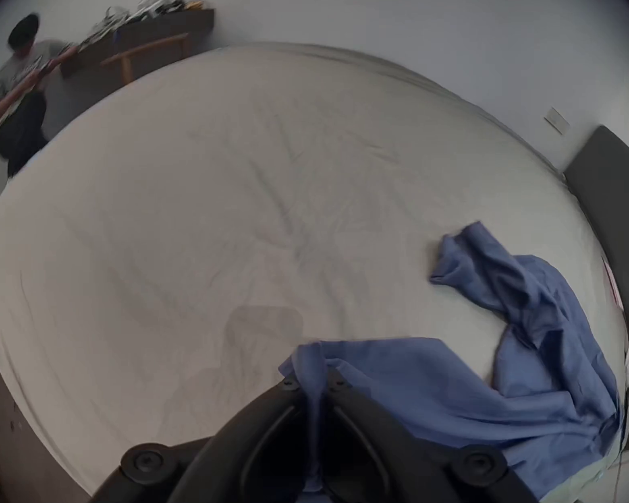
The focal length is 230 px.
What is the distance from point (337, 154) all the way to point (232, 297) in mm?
220

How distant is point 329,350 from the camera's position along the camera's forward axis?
0.148 m

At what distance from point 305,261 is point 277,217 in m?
0.052

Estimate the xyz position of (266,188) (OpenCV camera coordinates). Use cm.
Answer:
(-4.9, -6.5, 22.6)

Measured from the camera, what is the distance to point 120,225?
17.9cm

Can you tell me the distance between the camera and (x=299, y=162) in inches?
10.14

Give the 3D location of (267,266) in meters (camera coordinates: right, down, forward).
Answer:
(-0.037, 0.012, 0.179)

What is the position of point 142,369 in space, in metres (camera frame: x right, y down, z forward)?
(-0.125, 0.082, 0.119)

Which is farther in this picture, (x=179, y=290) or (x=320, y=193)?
(x=320, y=193)

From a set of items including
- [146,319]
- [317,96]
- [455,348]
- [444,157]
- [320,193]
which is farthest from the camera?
[317,96]

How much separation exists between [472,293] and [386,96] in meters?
0.540

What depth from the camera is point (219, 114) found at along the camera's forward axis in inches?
12.34

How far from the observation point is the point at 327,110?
364 millimetres

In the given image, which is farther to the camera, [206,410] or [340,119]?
[340,119]

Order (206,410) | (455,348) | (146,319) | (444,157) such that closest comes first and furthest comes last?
(206,410)
(146,319)
(455,348)
(444,157)

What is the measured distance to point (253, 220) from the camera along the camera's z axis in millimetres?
202

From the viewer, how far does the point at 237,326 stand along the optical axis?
150 mm

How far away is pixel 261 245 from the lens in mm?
188

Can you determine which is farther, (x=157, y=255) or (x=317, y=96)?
(x=317, y=96)

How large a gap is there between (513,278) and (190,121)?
48.7 cm

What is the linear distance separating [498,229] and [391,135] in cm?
22.9

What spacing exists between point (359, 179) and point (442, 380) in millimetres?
224

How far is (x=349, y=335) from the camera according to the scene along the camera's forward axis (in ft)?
0.518
